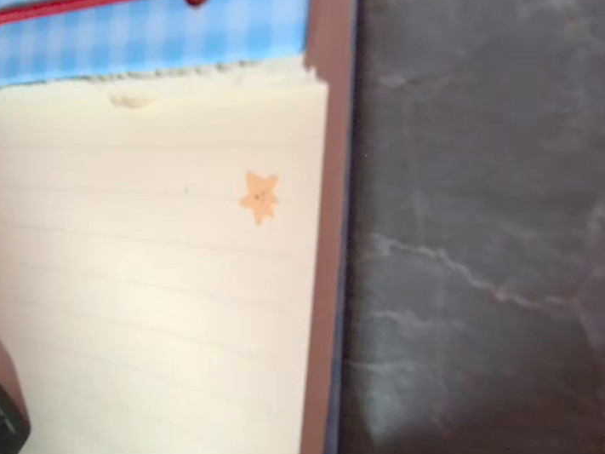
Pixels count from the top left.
> How far is the surface at 225,430 away from the surface at 457,142? Tell me briefly.
As the crow flies, the surface at 225,430 to the surface at 457,142 is 58 mm.
> Find the depth of the surface at 356,198. Tell me briefly.
The surface at 356,198 sits 98 mm from the camera.
> Judge whether the surface at 225,430 lies more than 200 mm away from the camera. True or false?
false
> I'm wondering how far the surface at 447,439 is from the surface at 424,255. Tell me briefly.
The 3D distance between the surface at 424,255 and the surface at 447,439 comes to 27 mm.
